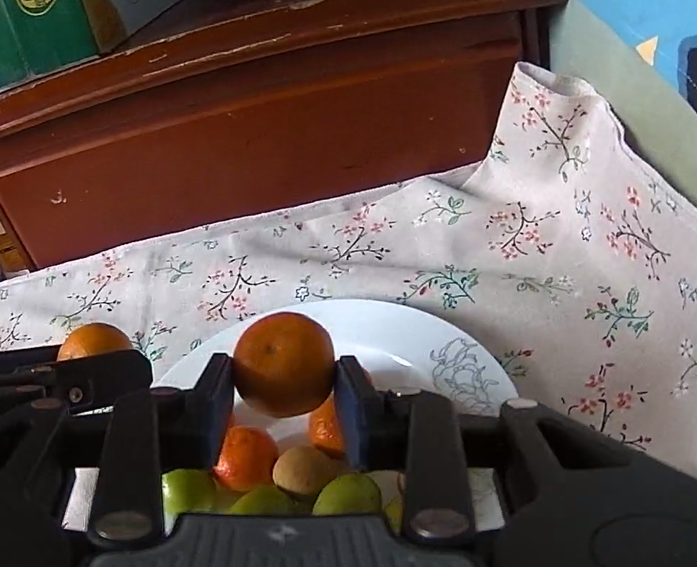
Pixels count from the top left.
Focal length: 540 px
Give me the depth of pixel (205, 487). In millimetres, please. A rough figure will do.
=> around 230 mm
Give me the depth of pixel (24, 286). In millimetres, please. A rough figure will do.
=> around 411 mm
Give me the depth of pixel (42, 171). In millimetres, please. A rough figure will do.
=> around 363 mm
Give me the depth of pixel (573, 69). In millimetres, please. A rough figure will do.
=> around 326 mm
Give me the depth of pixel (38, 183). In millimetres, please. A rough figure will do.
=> around 370 mm
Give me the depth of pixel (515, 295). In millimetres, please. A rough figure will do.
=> around 311 mm
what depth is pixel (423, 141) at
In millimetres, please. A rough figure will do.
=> around 384 mm
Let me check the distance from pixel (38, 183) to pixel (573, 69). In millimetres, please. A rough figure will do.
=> around 410 mm
